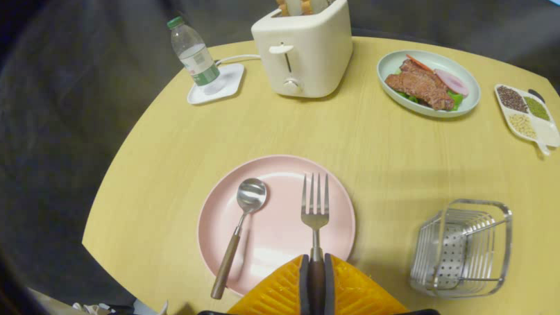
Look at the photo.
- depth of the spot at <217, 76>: 48 cm
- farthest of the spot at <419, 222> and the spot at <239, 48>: the spot at <239, 48>
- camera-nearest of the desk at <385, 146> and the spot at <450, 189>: the spot at <450, 189>
